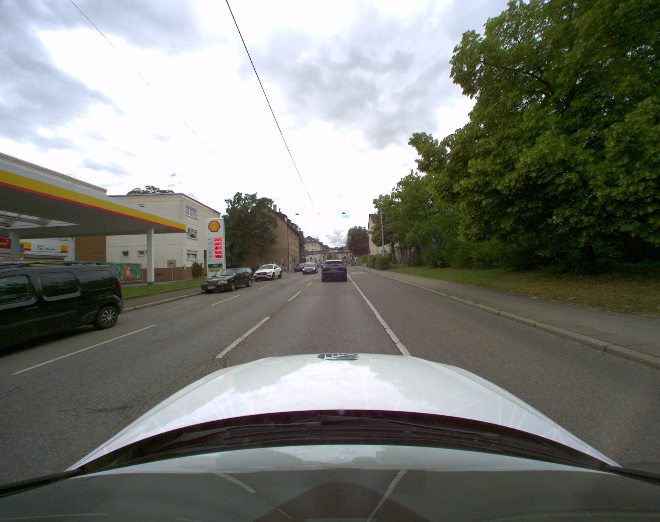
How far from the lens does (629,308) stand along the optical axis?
18.2ft

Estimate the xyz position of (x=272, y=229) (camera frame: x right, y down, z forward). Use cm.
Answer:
(-1329, -639, 5255)

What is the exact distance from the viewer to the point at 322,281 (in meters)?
18.6

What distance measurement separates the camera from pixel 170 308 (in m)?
10.0

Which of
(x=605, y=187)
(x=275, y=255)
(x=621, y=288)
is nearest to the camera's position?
(x=605, y=187)

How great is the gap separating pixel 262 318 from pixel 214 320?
1.47 metres

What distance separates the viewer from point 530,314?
5.95 meters

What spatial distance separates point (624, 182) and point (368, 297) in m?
7.75

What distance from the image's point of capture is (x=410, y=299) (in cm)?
961

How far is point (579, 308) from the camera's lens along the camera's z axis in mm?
6063

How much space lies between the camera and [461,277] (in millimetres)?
13997

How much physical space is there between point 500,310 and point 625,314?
225 centimetres

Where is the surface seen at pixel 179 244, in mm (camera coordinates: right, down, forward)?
(-17983, -1710, 28623)

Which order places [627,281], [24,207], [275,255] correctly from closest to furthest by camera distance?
[627,281] → [24,207] → [275,255]

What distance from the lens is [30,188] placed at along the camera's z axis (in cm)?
1007

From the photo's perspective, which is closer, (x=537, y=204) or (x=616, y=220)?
(x=616, y=220)

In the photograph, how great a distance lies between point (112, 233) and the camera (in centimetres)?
2052

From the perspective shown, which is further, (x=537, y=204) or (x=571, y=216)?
(x=537, y=204)

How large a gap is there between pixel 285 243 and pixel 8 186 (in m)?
43.1

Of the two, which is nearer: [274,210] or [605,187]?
[605,187]

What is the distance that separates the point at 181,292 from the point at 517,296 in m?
17.1

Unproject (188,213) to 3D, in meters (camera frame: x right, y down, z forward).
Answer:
(-18.05, -5.66, 30.55)

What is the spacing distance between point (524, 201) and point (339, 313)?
6.97 m
